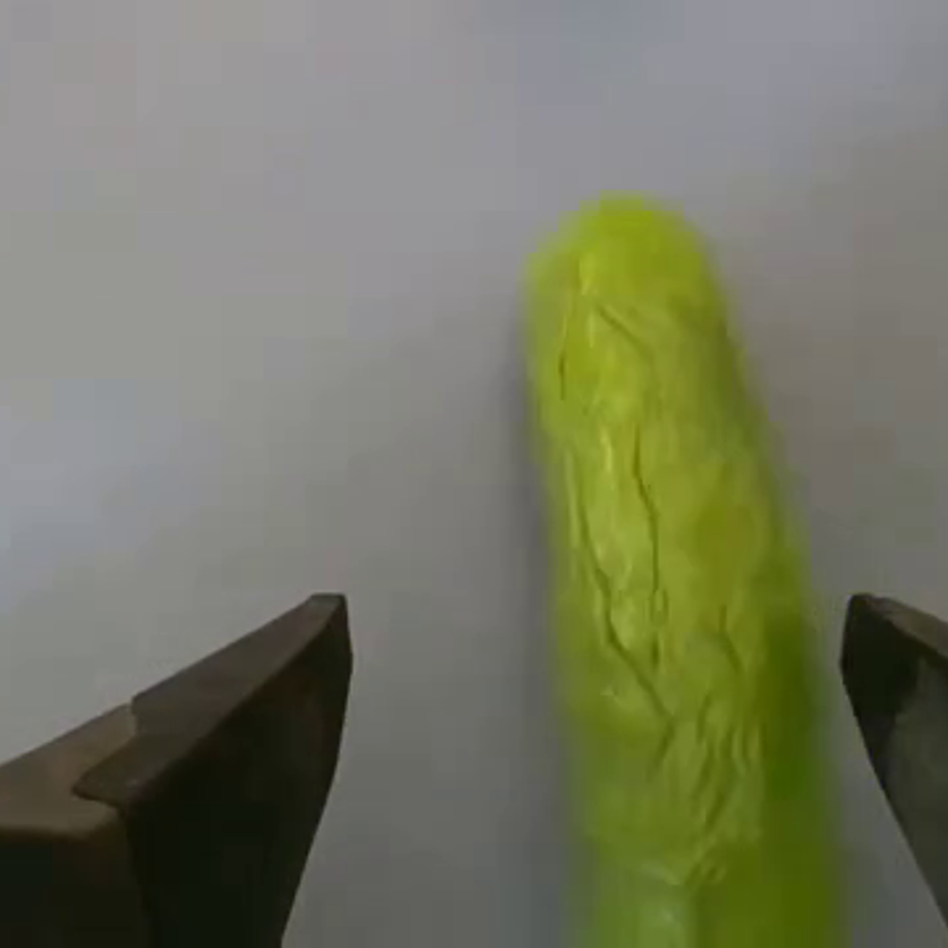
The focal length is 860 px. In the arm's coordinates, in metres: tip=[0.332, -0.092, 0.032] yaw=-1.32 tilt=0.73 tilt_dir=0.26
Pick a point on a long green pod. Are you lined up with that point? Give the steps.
Long green pod: at (675, 580)
Going straight down, the gripper lands at: (597, 645)
Gap right in the picture ≈ 0.010 m
Gap up in the picture ≈ 0.008 m
Picture right, in the arm's axes = (cos(yaw), sin(yaw)) = (cos(-1.32), sin(-1.32)) = (0.248, -0.969)
Picture up, in the arm's axes = (-sin(yaw), cos(yaw)) = (0.969, 0.248)
Move = gap right · picture right + gap up · picture up = 0.010 · (0.248, -0.969) + 0.008 · (0.969, 0.248) = (0.010, -0.008) m
New position = tip + move = (0.332, -0.092) + (0.010, -0.008) = (0.342, -0.100) m
Distance to move = √(0.010² + (-0.008)²) = 0.013 m
Lined up (within 0.02 m)? 0.013 < 0.02, so yes
